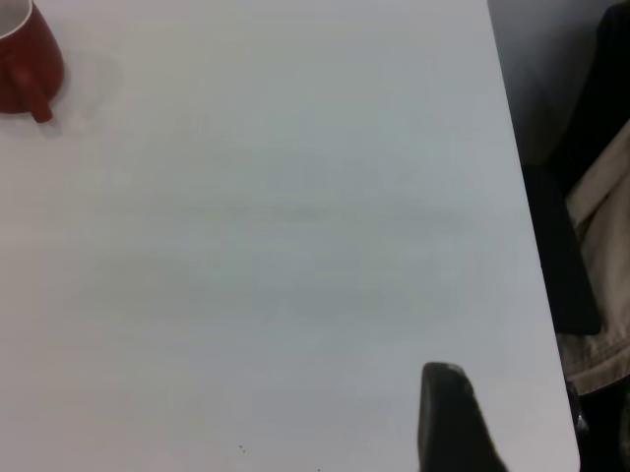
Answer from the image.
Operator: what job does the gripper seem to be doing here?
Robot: not clear, maybe handling a mug
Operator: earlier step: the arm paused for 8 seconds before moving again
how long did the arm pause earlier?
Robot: it paused for 8 seconds.
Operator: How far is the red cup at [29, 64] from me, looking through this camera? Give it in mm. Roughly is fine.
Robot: Approximately 534 mm.
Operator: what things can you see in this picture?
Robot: red mug, white table, dark gripper fingers, black and beige material
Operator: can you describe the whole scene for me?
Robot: a mostly empty white tabletop fills the view, with a red mug partly cut off in the top left corner. dark gripper fingers poke in at the bottom, holding nothing that can be seen. past the table's right edge there's some black and beige material.
